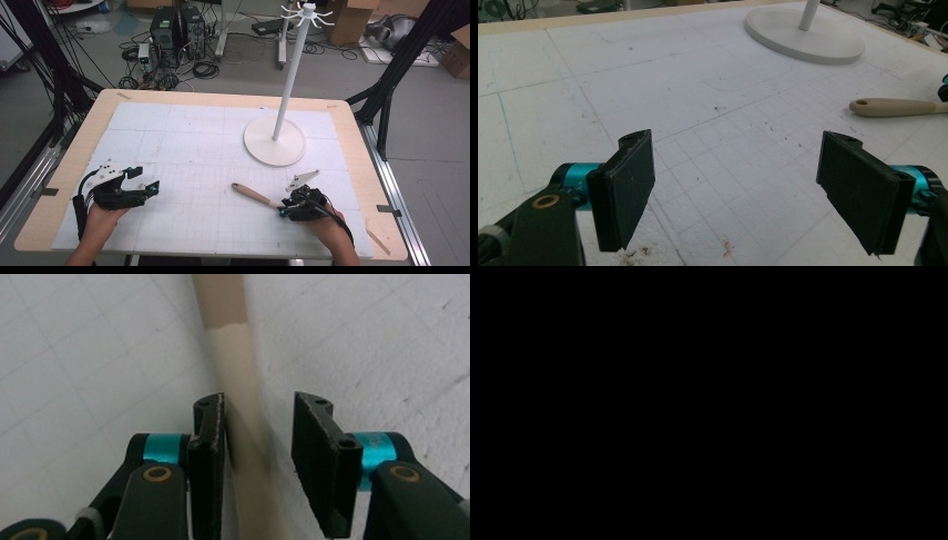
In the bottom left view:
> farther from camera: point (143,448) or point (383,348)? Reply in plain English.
Point (383,348) is the farther one.
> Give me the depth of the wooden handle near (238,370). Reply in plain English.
116 millimeters or so.
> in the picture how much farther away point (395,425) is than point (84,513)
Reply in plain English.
52 millimeters behind.
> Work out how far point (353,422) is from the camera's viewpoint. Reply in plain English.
Its depth is about 115 millimeters.
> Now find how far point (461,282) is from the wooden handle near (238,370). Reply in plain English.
Looks like 92 millimeters.
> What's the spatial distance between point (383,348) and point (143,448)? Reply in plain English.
The distance is about 93 millimeters.
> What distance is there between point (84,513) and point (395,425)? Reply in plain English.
About 100 millimeters, straight-line.
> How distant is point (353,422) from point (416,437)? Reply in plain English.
About 22 millimeters, straight-line.
